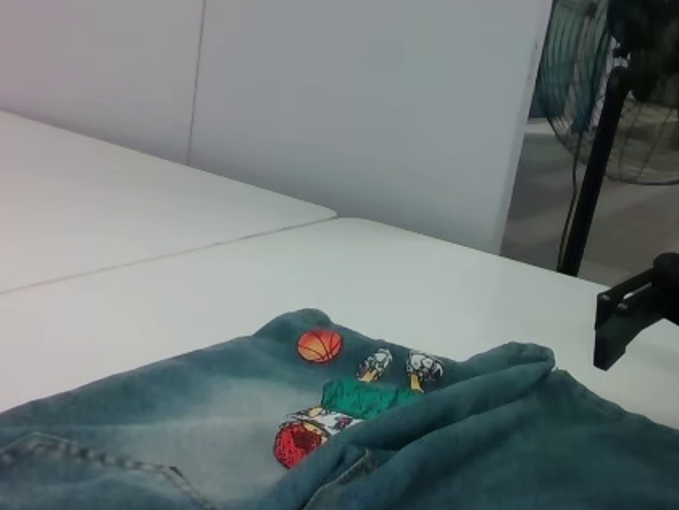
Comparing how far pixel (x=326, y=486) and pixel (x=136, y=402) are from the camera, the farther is pixel (x=136, y=402).
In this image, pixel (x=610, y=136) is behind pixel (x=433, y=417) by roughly 1369 mm.
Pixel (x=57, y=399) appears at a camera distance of 497 mm.
